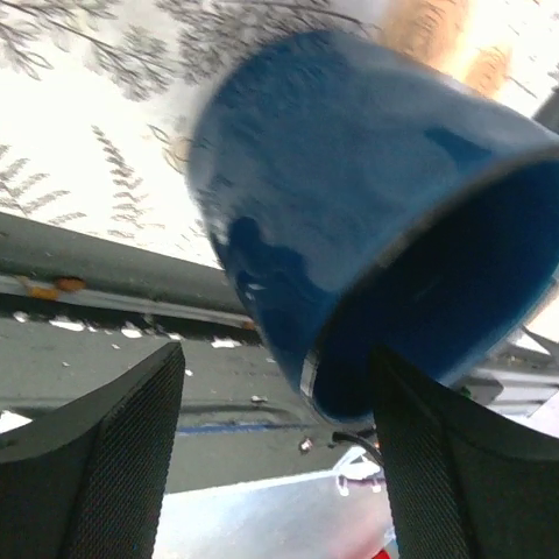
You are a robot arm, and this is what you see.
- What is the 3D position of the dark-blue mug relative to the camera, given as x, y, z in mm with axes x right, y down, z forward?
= (20, -16, 94)
